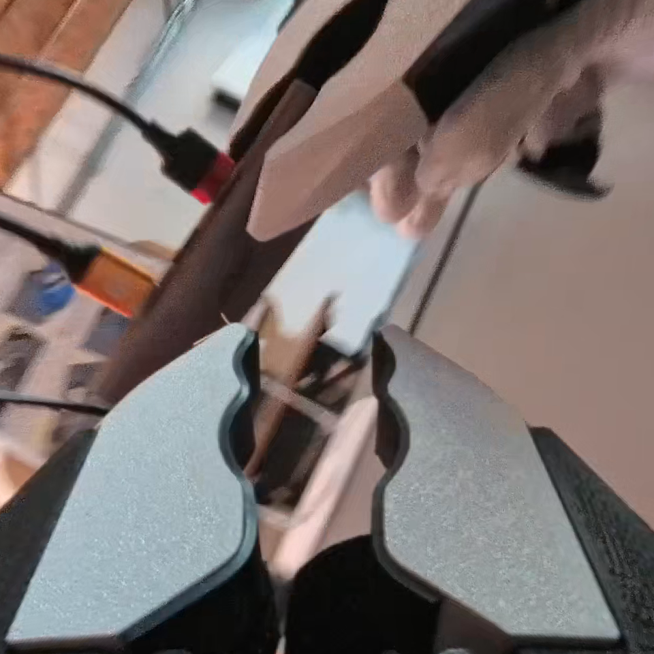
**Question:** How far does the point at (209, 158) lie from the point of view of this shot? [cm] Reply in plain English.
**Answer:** Somewhere near 15 centimeters.

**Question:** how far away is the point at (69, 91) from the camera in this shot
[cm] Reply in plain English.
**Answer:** Maybe 458 centimeters.

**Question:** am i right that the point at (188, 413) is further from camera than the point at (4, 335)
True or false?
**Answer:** False.

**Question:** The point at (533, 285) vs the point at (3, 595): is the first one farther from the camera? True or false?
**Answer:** True.

